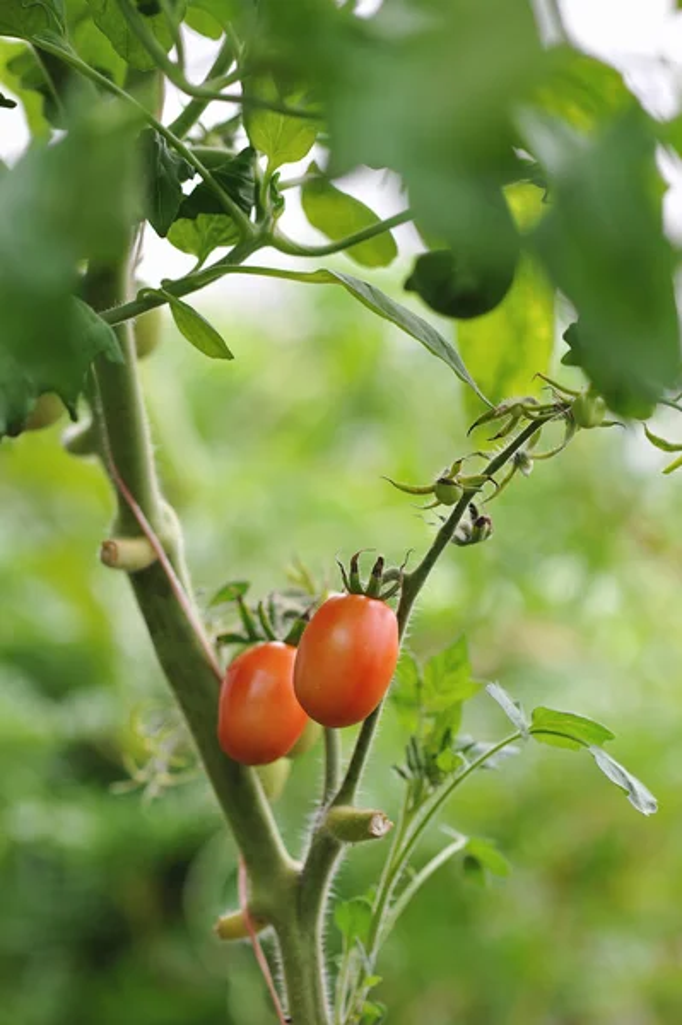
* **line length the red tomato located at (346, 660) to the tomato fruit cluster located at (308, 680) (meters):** 0.017
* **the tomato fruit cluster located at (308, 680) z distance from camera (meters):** 0.532
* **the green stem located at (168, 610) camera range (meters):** 0.596
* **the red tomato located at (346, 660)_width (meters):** 0.028
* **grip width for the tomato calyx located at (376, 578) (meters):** 0.018
